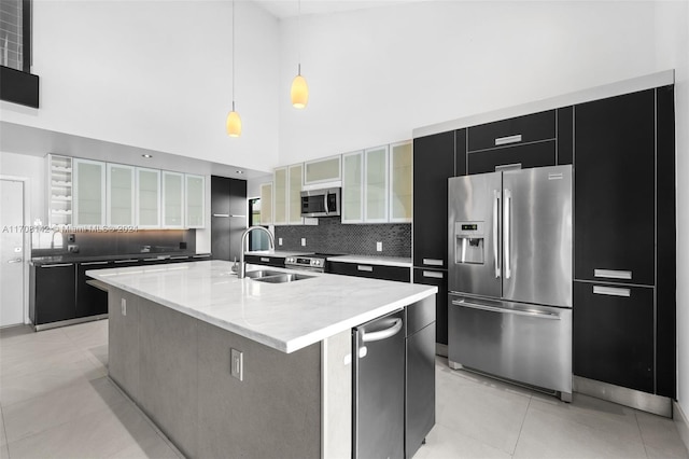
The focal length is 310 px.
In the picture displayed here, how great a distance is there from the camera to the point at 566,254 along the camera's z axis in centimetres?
235

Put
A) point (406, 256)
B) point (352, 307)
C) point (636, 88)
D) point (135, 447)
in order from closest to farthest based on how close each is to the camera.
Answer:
1. point (352, 307)
2. point (135, 447)
3. point (636, 88)
4. point (406, 256)

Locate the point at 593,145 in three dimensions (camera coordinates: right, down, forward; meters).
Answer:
(1.86, -0.62, 2.34)

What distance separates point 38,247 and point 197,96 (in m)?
3.10

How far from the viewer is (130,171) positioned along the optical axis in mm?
4992

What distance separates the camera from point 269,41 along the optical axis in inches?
222

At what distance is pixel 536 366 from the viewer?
8.00ft

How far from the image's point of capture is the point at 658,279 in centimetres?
210

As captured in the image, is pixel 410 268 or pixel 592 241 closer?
pixel 592 241

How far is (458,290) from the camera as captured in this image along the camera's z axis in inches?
112

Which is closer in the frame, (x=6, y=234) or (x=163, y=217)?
(x=6, y=234)

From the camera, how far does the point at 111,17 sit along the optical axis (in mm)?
3760

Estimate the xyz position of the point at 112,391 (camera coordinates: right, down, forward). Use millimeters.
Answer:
(-1848, 1291, 2496)

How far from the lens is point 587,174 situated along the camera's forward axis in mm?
2369

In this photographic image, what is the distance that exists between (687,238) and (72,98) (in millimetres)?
5566

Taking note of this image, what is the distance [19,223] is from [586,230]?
21.7 ft

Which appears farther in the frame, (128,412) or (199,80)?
(199,80)

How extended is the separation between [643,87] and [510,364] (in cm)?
223

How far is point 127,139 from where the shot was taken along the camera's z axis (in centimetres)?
391

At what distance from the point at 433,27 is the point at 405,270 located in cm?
297

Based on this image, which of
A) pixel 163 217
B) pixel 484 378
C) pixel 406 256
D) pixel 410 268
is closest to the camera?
pixel 484 378

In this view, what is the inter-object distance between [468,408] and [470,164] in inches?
79.8

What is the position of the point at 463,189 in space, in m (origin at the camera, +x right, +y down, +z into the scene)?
(1.07, -0.36, 2.83)
